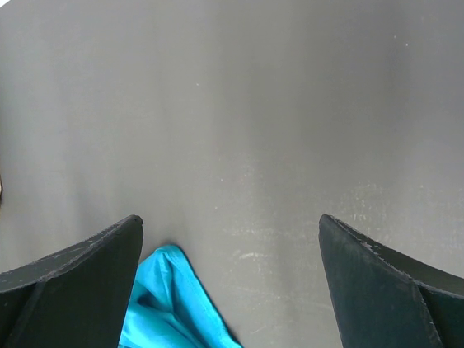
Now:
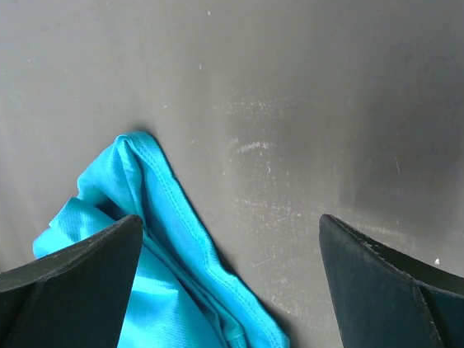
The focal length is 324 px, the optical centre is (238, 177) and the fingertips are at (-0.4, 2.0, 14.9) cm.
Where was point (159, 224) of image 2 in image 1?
[185, 310]
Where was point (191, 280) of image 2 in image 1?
out of view
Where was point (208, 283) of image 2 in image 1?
out of view
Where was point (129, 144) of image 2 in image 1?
[165, 254]
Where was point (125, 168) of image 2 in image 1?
[162, 270]
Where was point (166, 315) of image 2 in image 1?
out of view
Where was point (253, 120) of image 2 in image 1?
[249, 239]
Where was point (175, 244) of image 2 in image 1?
[196, 324]
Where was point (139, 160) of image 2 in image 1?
[171, 264]
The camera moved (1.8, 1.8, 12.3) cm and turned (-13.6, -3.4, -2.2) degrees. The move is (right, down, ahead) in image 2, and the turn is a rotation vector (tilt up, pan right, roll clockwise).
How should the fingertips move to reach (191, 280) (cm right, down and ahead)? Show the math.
Match in image 1: out of view, so can't triangulate
Depth by eye ~ 23.2 cm
Right of the camera = (x - centre x) * depth / focal length = (191 - 238) * 23.2 / 324 = -3.4 cm
Down from the camera = (y - centre y) * depth / focal length = (280 - 177) * 23.2 / 324 = 7.4 cm
Offset = (right, down, depth) - fingertips = (-3.4, 7.4, 23.2) - (-0.4, 2.0, 14.9) = (-3.0, 5.4, 8.3) cm
Between the fingers? no
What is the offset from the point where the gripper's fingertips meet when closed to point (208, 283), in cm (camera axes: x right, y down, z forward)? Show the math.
Match in image 1: out of view, so can't triangulate
Depth by eye ~ 22.6 cm
Right of the camera = (x - centre x) * depth / focal length = (208 - 238) * 22.6 / 324 = -2.1 cm
Down from the camera = (y - centre y) * depth / focal length = (283 - 177) * 22.6 / 324 = 7.4 cm
Offset = (right, down, depth) - fingertips = (-2.1, 7.4, 22.6) - (-0.4, 2.0, 14.9) = (-1.7, 5.4, 7.7) cm
Between the fingers? no
